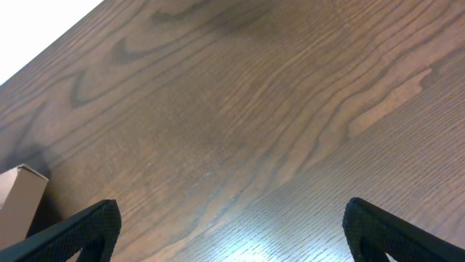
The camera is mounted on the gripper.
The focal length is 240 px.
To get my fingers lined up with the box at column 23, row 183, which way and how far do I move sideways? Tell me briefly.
About 0.270 metres to the left, I think.
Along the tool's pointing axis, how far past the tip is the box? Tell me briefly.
It's 0.174 metres.
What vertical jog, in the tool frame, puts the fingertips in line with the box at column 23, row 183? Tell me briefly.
Shift 0.118 metres down.
